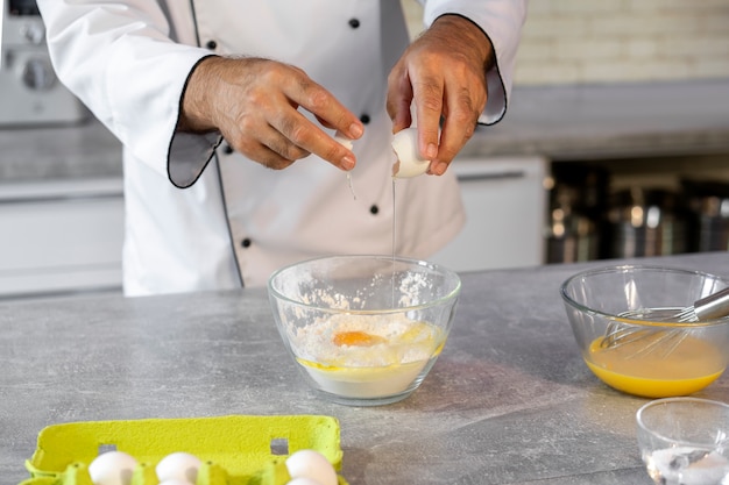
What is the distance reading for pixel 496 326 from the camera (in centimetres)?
125

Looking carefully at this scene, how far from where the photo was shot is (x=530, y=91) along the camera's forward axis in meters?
2.97

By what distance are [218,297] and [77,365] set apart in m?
0.29

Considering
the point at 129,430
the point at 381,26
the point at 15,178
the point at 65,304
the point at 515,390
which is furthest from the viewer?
the point at 15,178

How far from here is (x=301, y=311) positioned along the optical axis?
1008mm

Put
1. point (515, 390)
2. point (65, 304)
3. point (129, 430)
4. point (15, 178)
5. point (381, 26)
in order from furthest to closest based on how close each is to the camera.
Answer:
1. point (15, 178)
2. point (381, 26)
3. point (65, 304)
4. point (515, 390)
5. point (129, 430)

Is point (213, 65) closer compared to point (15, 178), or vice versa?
point (213, 65)

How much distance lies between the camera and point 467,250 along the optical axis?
97.3 inches

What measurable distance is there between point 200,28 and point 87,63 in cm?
22

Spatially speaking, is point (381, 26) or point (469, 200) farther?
point (469, 200)

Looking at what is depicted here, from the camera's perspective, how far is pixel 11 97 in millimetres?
2482

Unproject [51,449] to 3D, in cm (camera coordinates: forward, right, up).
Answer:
(87, -29, -19)

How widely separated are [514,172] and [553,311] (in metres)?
1.15

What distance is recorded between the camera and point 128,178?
66.7 inches

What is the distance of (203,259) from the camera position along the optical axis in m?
1.61

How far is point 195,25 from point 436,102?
551mm

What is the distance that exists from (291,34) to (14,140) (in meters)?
1.18

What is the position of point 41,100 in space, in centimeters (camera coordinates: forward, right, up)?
(251, -87, 38)

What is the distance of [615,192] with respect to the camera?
9.10ft

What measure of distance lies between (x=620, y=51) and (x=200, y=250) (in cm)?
191

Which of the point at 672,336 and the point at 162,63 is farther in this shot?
the point at 162,63

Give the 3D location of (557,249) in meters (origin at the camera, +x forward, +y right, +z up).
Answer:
(2.59, 0.54, -0.02)

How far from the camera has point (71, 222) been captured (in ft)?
7.39
